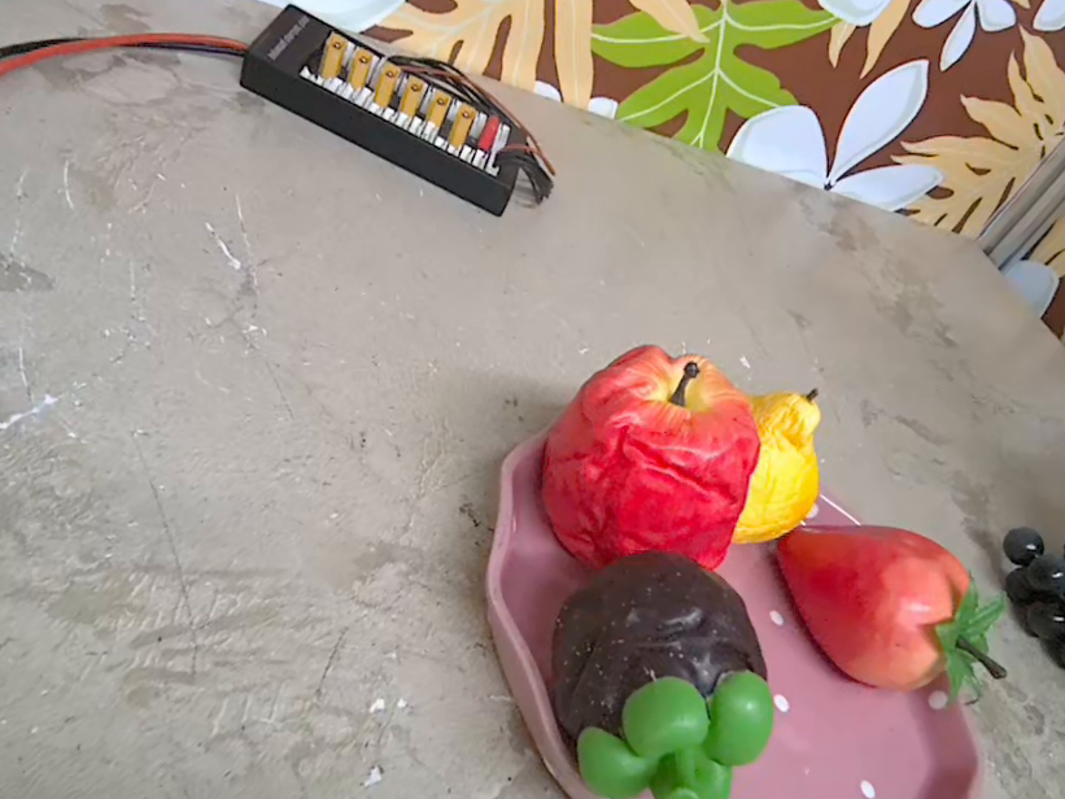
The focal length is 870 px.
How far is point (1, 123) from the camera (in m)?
0.329
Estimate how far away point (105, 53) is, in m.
0.386
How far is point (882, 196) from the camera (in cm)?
79.5
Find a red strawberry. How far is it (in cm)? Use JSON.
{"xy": [878, 584], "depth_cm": 30.7}
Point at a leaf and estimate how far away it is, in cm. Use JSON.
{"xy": [714, 86], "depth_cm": 65.7}
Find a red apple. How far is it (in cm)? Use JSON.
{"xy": [654, 449], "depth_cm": 26.5}
